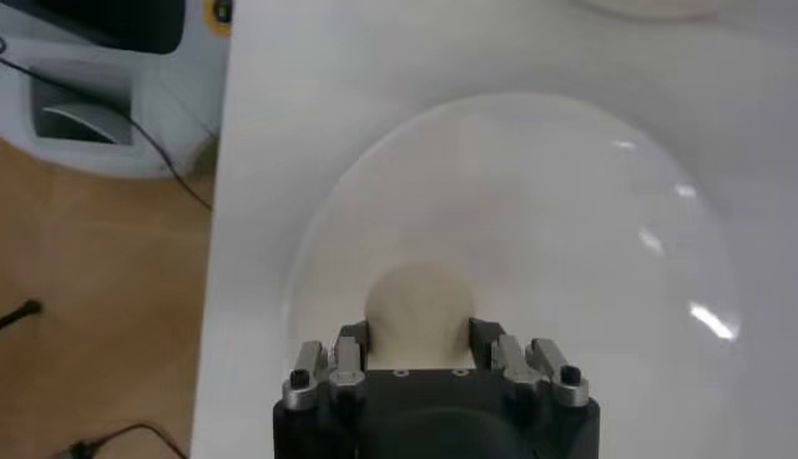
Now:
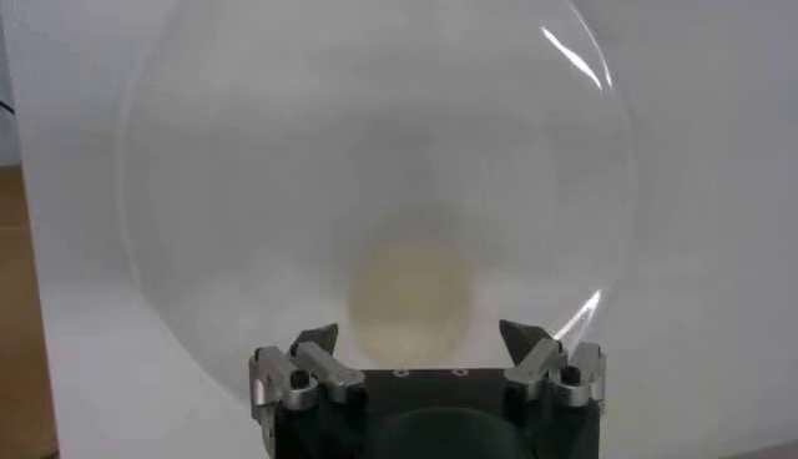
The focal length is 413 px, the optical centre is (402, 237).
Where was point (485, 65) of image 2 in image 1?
[607, 227]
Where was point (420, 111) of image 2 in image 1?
[541, 261]
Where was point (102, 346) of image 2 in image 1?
[237, 420]
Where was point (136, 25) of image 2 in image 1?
[318, 160]
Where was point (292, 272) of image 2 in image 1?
hidden
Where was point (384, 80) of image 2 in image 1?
[515, 230]
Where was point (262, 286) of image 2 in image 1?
hidden
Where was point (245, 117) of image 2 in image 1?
[392, 250]
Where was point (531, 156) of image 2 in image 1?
[636, 314]
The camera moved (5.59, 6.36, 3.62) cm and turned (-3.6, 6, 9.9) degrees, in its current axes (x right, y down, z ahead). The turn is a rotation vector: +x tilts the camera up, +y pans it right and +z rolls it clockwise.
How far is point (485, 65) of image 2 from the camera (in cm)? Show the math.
In image 1: (607, 227)
Lens distortion: small
With the camera's turn undone = (607, 227) rotated by (3.6, -6, -9.9) degrees = (550, 172)
Disparity in y = 172 - 65 = 107 px
Pixels from centre = 172 - 237 = -65 px
Depth = (focal length × move down - pixels from centre × move ahead) / disparity = (413 × 6.36 - (-65) × 3.62) / 107 = (2626.68 - (-235.3)) / 107 = 2861.98 / 107 = 26.7 cm
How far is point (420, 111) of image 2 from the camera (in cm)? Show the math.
In image 1: (541, 261)
Lens distortion: small
With the camera's turn undone = (541, 261) rotated by (3.6, -6, -9.9) degrees = (494, 215)
Disparity in y = 215 - 111 = 104 px
Pixels from centre = 215 - 237 = -22 px
Depth = (focal length × move down - pixels from centre × move ahead) / disparity = (413 × 6.36 - (-22) × 3.62) / 104 = (2626.68 - (-79.64)) / 104 = 2706.32 / 104 = 26.0 cm
